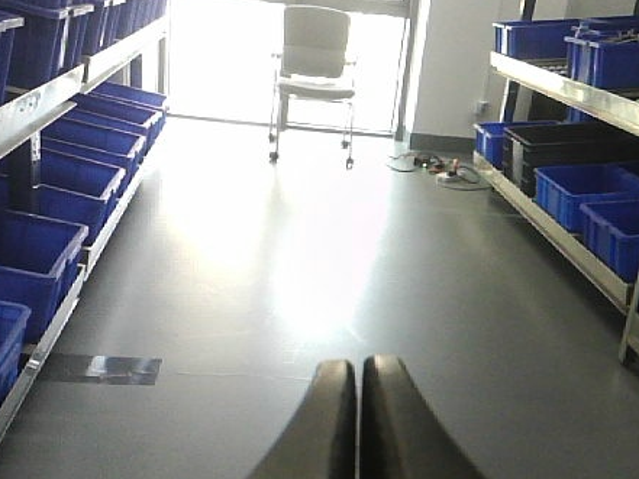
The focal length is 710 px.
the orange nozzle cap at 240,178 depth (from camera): Orange nozzle cap not found.
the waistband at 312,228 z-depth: Waistband not visible.
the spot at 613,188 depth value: 2.94 meters.
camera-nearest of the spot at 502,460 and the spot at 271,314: The spot at 502,460.
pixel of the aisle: 491,333
